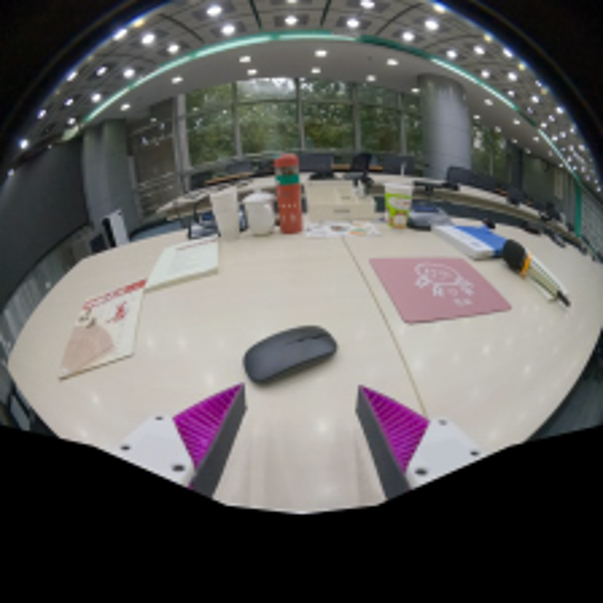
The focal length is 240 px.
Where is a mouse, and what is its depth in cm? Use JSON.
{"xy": [289, 353], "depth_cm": 25.5}
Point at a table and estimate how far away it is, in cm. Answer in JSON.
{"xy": [270, 292], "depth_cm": 40.5}
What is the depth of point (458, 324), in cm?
30.1
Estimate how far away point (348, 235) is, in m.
0.612
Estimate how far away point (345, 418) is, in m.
0.209
